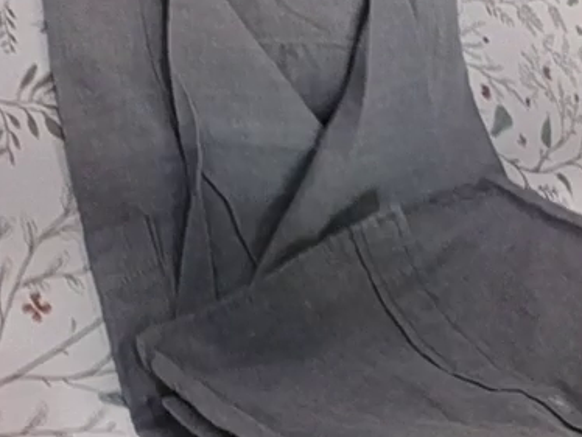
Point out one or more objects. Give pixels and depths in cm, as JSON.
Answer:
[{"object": "grey shirt", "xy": [324, 190], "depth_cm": 25.9}]

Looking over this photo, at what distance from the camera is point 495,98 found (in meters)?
0.37

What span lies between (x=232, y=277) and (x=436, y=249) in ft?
0.35

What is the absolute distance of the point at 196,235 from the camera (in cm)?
23.8

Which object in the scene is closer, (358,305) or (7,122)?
(7,122)

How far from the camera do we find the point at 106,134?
0.748ft

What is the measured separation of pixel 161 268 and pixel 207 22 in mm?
117

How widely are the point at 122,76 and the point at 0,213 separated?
0.08m

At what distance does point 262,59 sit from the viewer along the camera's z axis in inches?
9.96

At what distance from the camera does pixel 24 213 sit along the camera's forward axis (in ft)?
0.70

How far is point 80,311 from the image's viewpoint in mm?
218

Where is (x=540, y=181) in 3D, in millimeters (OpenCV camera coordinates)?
(193, -31, 379)

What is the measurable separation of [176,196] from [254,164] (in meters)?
0.04

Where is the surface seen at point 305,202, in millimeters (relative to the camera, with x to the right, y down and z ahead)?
(7, -7, 254)

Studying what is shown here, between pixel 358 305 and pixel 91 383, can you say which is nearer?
pixel 91 383

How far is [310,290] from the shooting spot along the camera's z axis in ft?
0.82

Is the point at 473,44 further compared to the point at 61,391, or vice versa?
the point at 473,44

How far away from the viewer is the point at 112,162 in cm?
22.8
